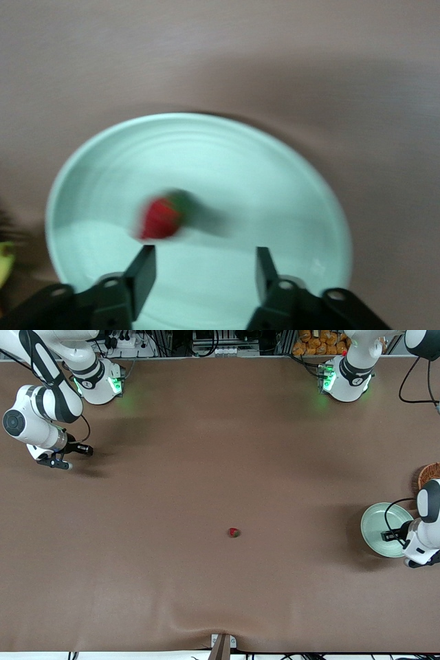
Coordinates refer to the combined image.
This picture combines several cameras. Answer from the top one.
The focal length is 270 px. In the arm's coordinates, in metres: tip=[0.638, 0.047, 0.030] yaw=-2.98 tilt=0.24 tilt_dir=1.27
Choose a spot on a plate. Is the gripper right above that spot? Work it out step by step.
Plate: pixel (275, 185)
Going straight down, the gripper lands at: (212, 241)
Offset right in the image ≈ 0.043 m
Offset up in the image ≈ 0.046 m
Image right, in the arm's axes = (cos(yaw), sin(yaw)) = (cos(-2.98), sin(-2.98)) = (-0.987, -0.161)
Image up, in the arm's axes = (-sin(yaw), cos(yaw)) = (0.161, -0.987)
Move = offset right × image right + offset up × image up = 0.043 × (-0.987, -0.161) + 0.046 × (0.161, -0.987) = (-0.035, -0.052) m
Target = tip + move = (0.638, 0.047) + (-0.035, -0.052) = (0.603, -0.005) m
Distance to move = √((-0.035)² + (-0.052)²) = 0.063 m
Lined up (within 0.02 m)? 0.063 ≥ 0.02, so no
